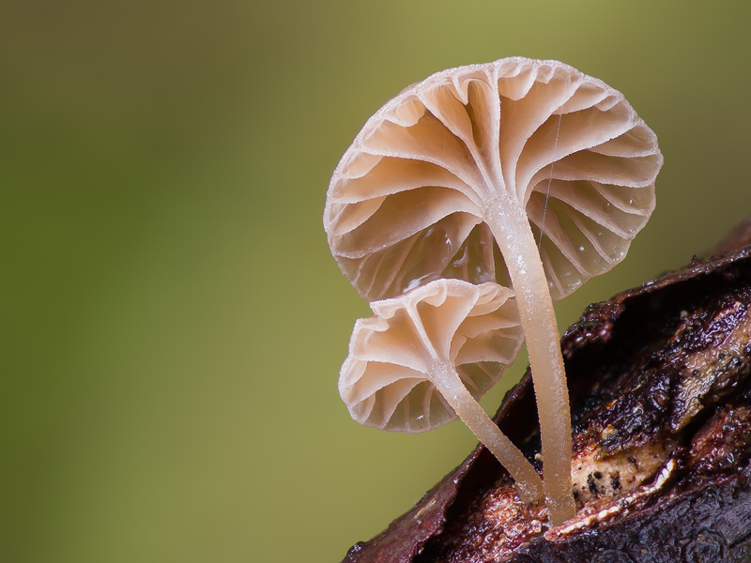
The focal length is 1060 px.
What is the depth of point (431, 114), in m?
0.032
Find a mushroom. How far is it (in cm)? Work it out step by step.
Pixel: (497, 204)
Opposite edges: (448, 72), (572, 511)
Size in the image = √((572 - 448)² + (511 - 72)²) = 456 px
Real size ≈ 1.4 cm
Distance = focal length × real size / size in the image = 1060 × 1.4 / 456 = 3.3 cm
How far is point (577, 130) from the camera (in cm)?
3.3
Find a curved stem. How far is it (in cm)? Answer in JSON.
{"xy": [540, 352], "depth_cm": 3.0}
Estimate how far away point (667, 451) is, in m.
0.030
